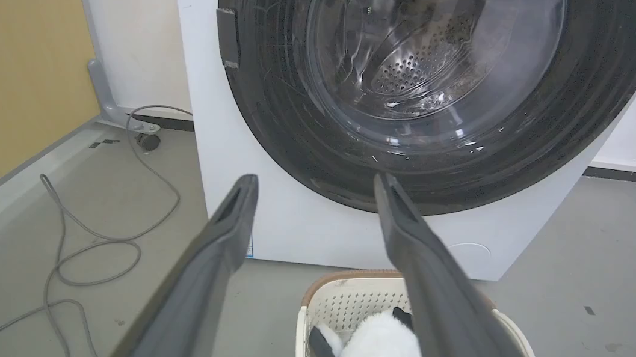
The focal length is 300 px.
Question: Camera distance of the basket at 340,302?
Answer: Approximately 496 millimetres.

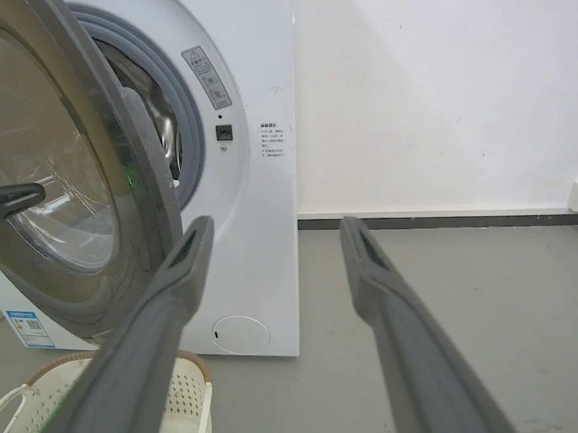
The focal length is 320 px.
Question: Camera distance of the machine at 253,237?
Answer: Approximately 496 millimetres.

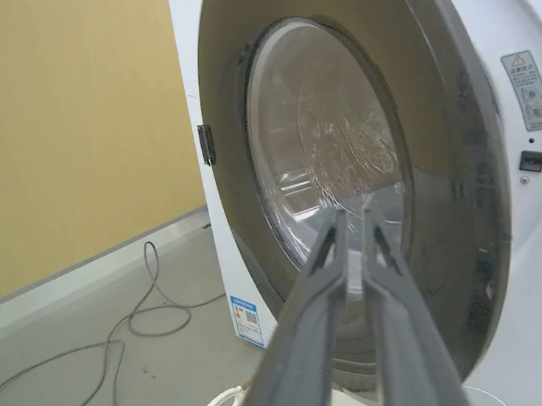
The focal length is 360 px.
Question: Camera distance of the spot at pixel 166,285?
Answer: Approximately 1090 millimetres.

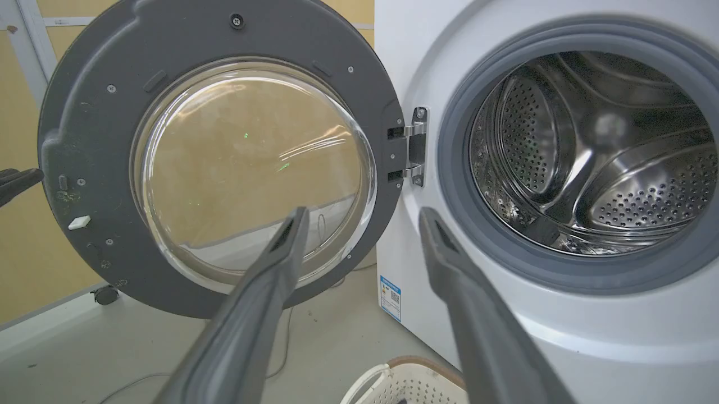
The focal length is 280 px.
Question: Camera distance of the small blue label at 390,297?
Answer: Approximately 670 millimetres.

